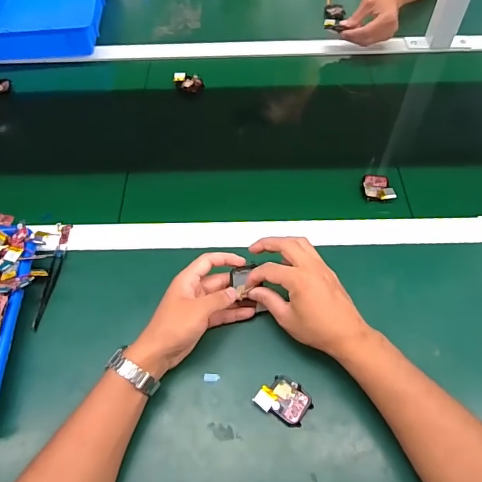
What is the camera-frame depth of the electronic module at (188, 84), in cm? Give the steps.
Edges: (172, 80), (204, 86)
Physical size across the view ≈ 5.8 cm
Apparent size = √((204 - 172)² + (86 - 80)²) = 33 px
Focal length ≈ 420 px
Depth = focal length × physical size / apparent size = 420 × 5.8 / 33 = 73.8 cm
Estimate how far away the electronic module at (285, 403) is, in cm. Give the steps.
Edges: (262, 385), (305, 413)
Physical size across the view ≈ 5.5 cm
Apparent size = √((305 - 262)² + (413 - 385)²) = 51 px
Depth = focal length × physical size / apparent size = 420 × 5.5 / 51 = 45.3 cm
